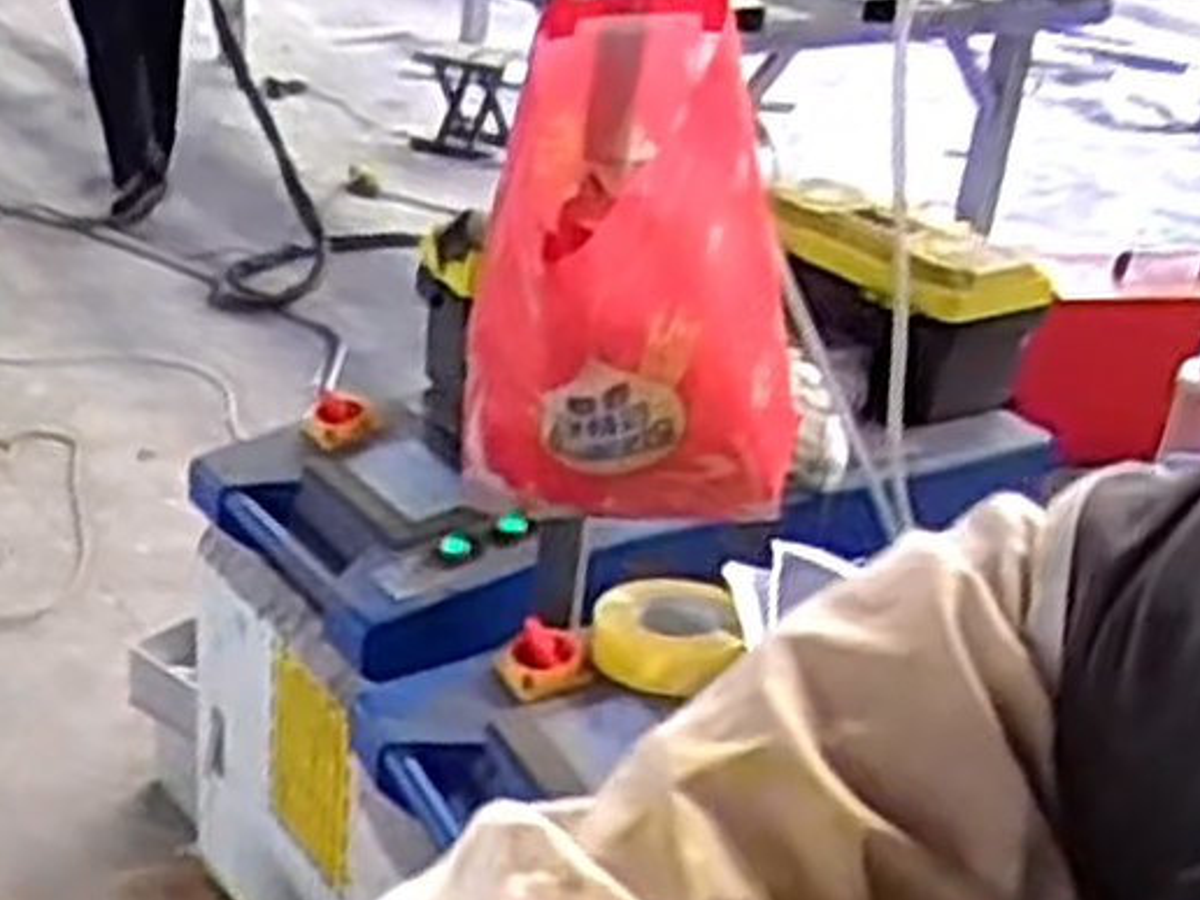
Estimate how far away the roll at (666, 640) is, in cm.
150.8
